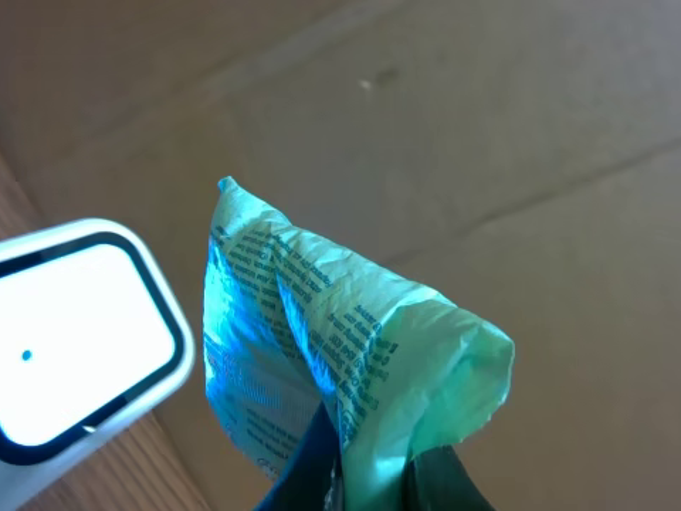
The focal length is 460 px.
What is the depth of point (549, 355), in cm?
27.6
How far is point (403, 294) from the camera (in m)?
0.088
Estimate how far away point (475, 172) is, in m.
0.260
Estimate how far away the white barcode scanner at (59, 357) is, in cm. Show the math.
True size ~ 9.7 cm
Opposite edges: (59, 226), (59, 476)
Apparent size = 476 - 226 = 250 px
Distance = focal length * true size / apparent size = 460 * 9.7 / 250 = 17.8 cm
